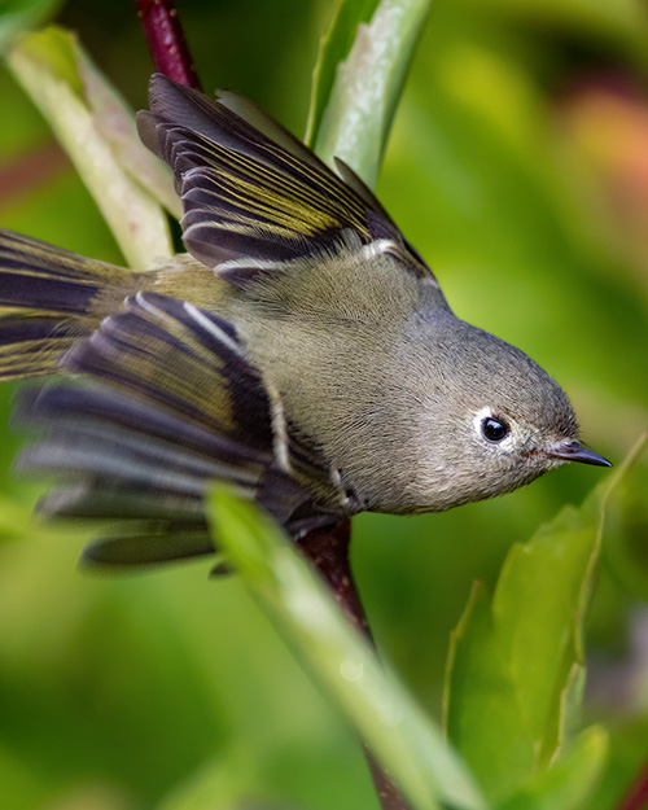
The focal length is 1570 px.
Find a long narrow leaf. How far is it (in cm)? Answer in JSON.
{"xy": [90, 144], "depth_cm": 20.6}
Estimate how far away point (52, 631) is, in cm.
25.8
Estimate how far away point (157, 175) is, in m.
0.205
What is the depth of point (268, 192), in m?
0.204
